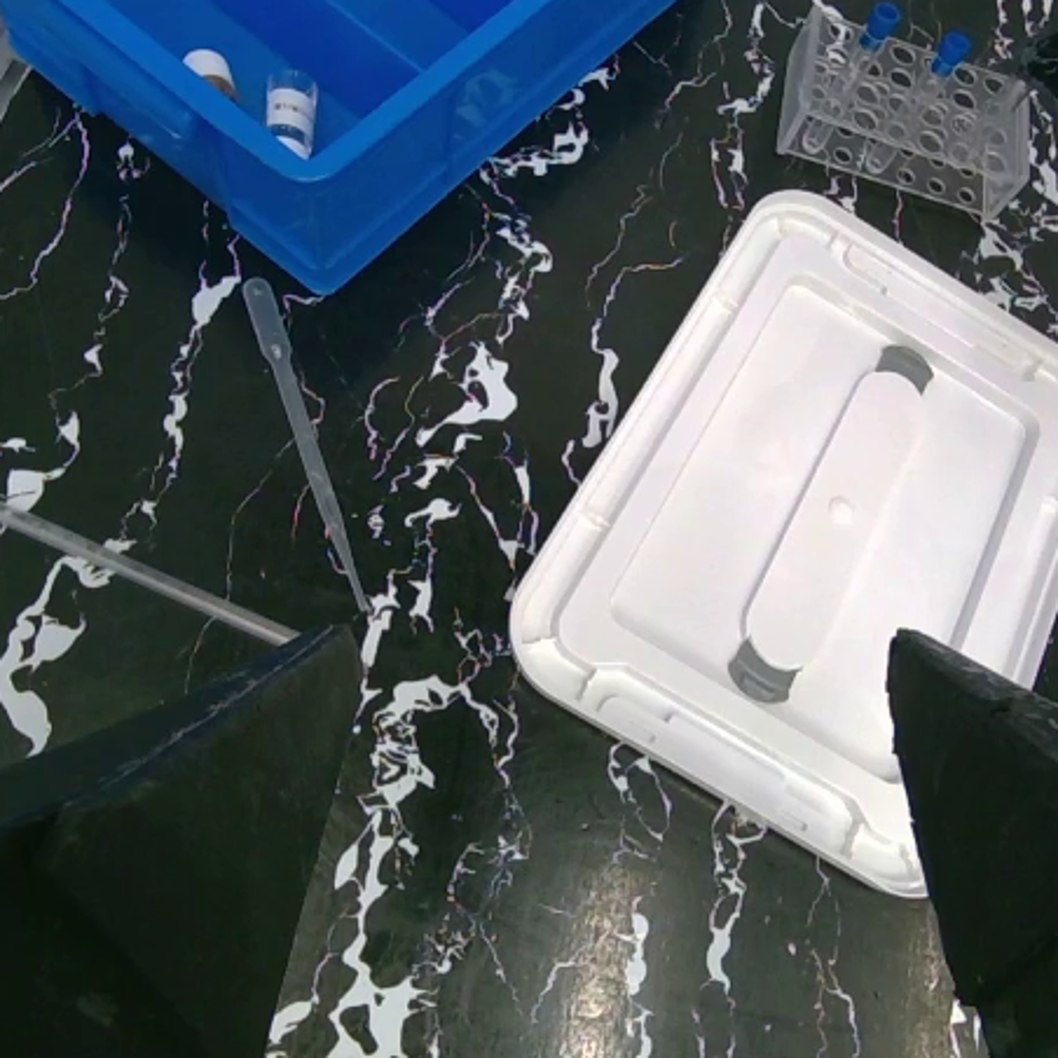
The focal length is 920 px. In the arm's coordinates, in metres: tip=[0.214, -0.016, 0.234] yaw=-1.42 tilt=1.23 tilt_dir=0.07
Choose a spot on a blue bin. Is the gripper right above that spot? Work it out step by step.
Blue bin: at (382, 59)
Going straight down, the gripper lands at: (491, 776)
Offset right in the image ≈ -0.071 m
Offset up in the image ≈ 0.293 m
Image right, in the arm's axes = (cos(yaw), sin(yaw)) = (cos(-1.42), sin(-1.42)) = (0.150, -0.989)
Image up, in the arm's axes = (-sin(yaw), cos(yaw)) = (0.989, 0.150)
Move = offset right × image right + offset up × image up = -0.071 × (0.150, -0.989) + 0.293 × (0.989, 0.150) = (0.279, 0.114) m
Goal = tip + move = (0.214, -0.016) + (0.279, 0.114) = (0.493, 0.098) m
Distance to move = √(0.279² + 0.114²) = 0.301 m
Lined up (within 0.02 m)? 0.301 ≥ 0.02, so no
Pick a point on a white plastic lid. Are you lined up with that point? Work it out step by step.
White plastic lid: at (855, 457)
Going straight down, the gripper lands at: (491, 776)
Offset right in the image ≈ 0.164 m
Offset up in the image ≈ 0.154 m
Image right, in the arm's axes = (cos(yaw), sin(yaw)) = (cos(-1.42), sin(-1.42)) = (0.150, -0.989)
Image up, in the arm's axes = (-sin(yaw), cos(yaw)) = (0.989, 0.150)
Move = offset right × image right + offset up × image up = 0.164 × (0.150, -0.989) + 0.154 × (0.989, 0.150) = (0.177, -0.139) m
Goal = tip + move = (0.214, -0.016) + (0.177, -0.139) = (0.391, -0.155) m
Distance to move = √(0.177² + (-0.139)²) = 0.225 m
Lined up (within 0.02 m)? 0.225 ≥ 0.02, so no
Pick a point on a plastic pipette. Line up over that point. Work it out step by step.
Plastic pipette: at (258, 293)
Going straight down, the gripper lands at: (491, 776)
Offset right in the image ≈ -0.114 m
Offset up in the image ≈ 0.198 m
Image right, in the arm's axes = (cos(yaw), sin(yaw)) = (cos(-1.42), sin(-1.42)) = (0.150, -0.989)
Image up, in the arm's axes = (-sin(yaw), cos(yaw)) = (0.989, 0.150)
Move = offset right × image right + offset up × image up = -0.114 × (0.150, -0.989) + 0.198 × (0.989, 0.150) = (0.179, 0.142) m
Goal = tip + move = (0.214, -0.016) + (0.179, 0.142) = (0.393, 0.126) m
Distance to move = √(0.179² + 0.142²) = 0.228 m
Lined up to begin with (within 0.02 m)? 0.228 ≥ 0.02, so no
